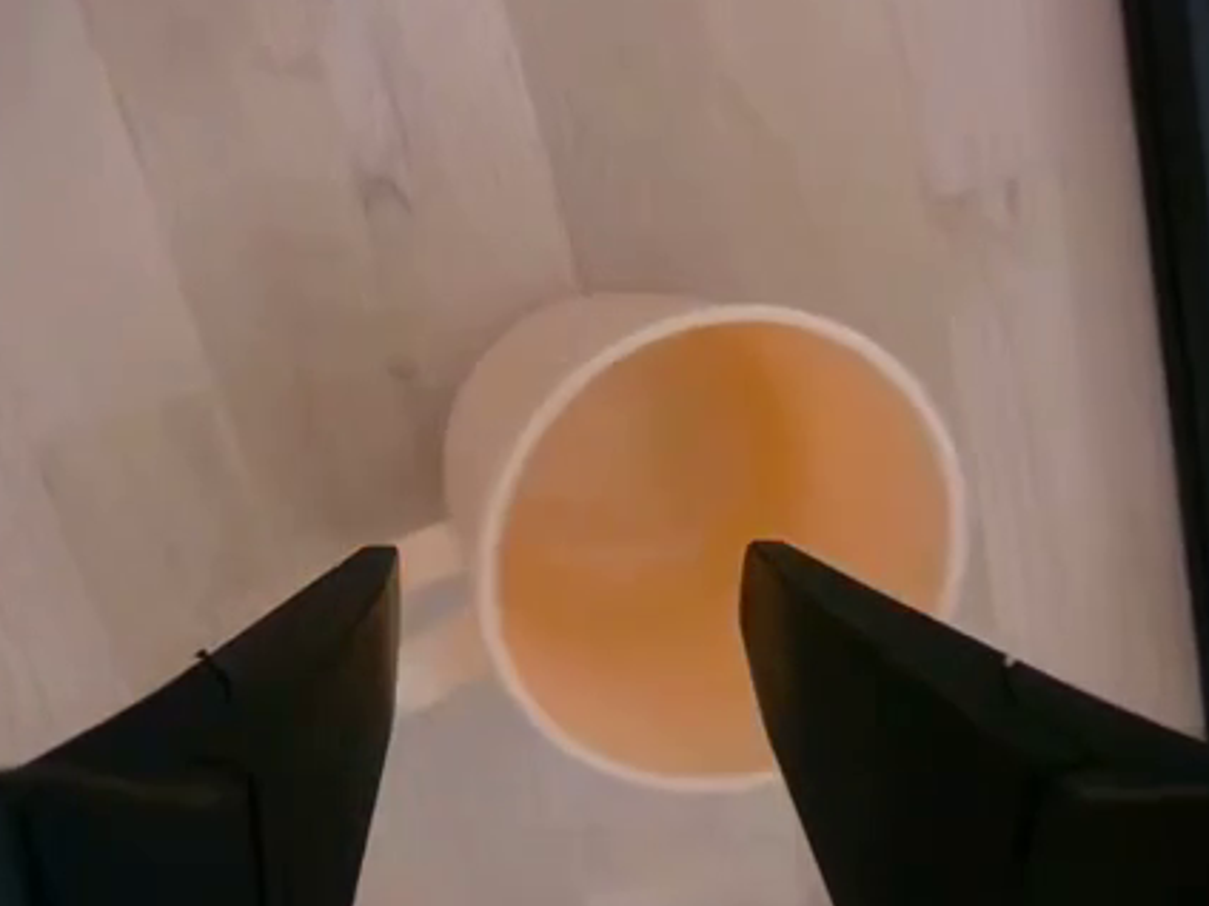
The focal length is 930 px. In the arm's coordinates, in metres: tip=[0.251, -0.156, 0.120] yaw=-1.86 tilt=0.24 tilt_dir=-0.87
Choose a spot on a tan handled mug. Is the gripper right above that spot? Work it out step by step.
Tan handled mug: at (682, 428)
Spot straight below the gripper: (509, 494)
Offset right in the picture ≈ 0.058 m
Offset up in the picture ≈ -0.003 m
Picture right, in the arm's axes = (cos(yaw), sin(yaw)) = (cos(-1.86), sin(-1.86)) = (-0.285, -0.958)
Picture up, in the arm's axes = (-sin(yaw), cos(yaw)) = (0.958, -0.285)
Move = offset right * picture right + offset up * picture up = 0.058 * (-0.285, -0.958) + (-0.003) * (0.958, -0.285) = (-0.019, -0.055) m
Target = tip + move = (0.251, -0.156) + (-0.019, -0.055) = (0.232, -0.211) m
Length of the move = sqrt((-0.019)^2 + (-0.055)^2) = 0.058 m
Lined up (within 0.02 m)? 0.058 >= 0.02, so no
